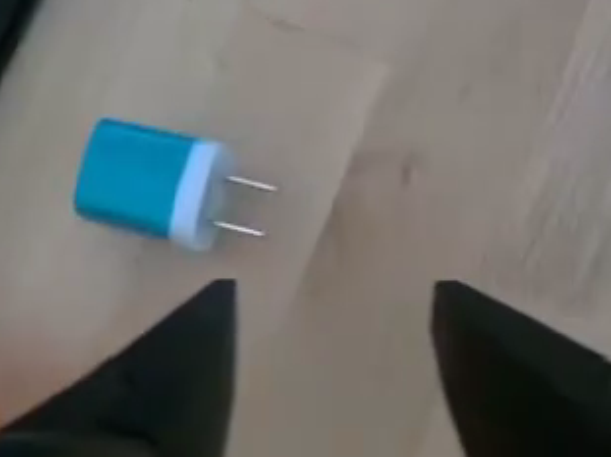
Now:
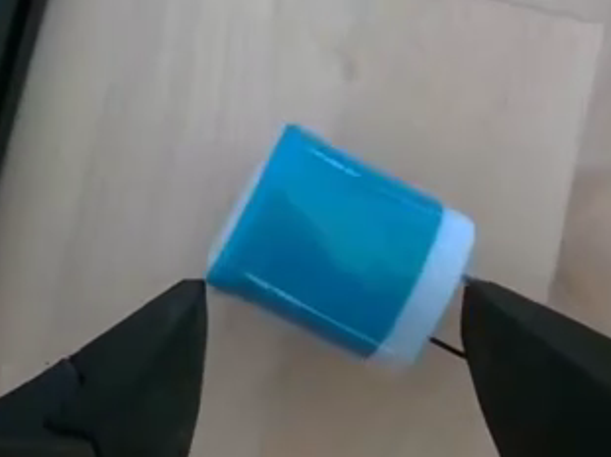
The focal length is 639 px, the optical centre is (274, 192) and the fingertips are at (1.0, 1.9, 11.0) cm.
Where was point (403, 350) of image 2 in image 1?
[185, 230]
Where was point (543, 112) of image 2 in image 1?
[338, 113]
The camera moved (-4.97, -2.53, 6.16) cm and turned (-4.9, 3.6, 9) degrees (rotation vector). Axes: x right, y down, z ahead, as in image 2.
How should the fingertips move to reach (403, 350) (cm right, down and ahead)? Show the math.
Same point in image 1: (185, 230)
Lens distortion: small
Corrected for the turn = (185, 230) rotated by (4.9, -3.6, -9) degrees = (147, 192)
Parallax in x = 147 - 403 = -256 px
Pixels from centre = 147 - 274 = -127 px
Depth = (focal length * move right - pixels from centre * move ahead) / parallax = (639 * (-4.97) - (-127) * 6.16) / (-256) = (-3175.83 - (-782.32)) / (-256) = -2393.51 / (-256) = 9.3 cm
Right of the camera = (x - centre x) * depth / focal length = (403 - 274) * 9.3 / 639 = 1.9 cm
Down from the camera = (y - centre y) * depth / focal length = (350 - 192) * 9.3 / 639 = 2.3 cm
From the fingertips = (right, down, depth) - fingertips = (1.9, 2.3, 9.3) - (1.0, 1.9, 11.0) = (0.9, 0.4, -1.7) cm
Between the fingers? yes
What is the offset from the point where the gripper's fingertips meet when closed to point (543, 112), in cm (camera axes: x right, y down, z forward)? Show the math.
Same point in image 1: (338, 113)
Lens distortion: small
Corrected for the turn = (338, 113) rotated by (4.9, -3.6, -9) degrees = (281, 51)
Parallax in x = 281 - 543 = -262 px
Pixels from centre = 281 - 274 = 7 px
Depth = (focal length * move right - pixels from centre * move ahead) / parallax = (639 * (-4.97) - 7 * 6.16) / (-262) = (-3175.83 - 43.12) / (-262) = -3218.95 / (-262) = 12.3 cm
Right of the camera = (x - centre x) * depth / focal length = (543 - 274) * 12.3 / 639 = 5.2 cm
Down from the camera = (y - centre y) * depth / focal length = (112 - 192) * 12.3 / 639 = -1.5 cm
From the fingertips = (right, down, depth) - fingertips = (5.2, -1.5, 12.3) - (1.0, 1.9, 11.0) = (4.2, -3.4, 1.3) cm
Between the fingers? no
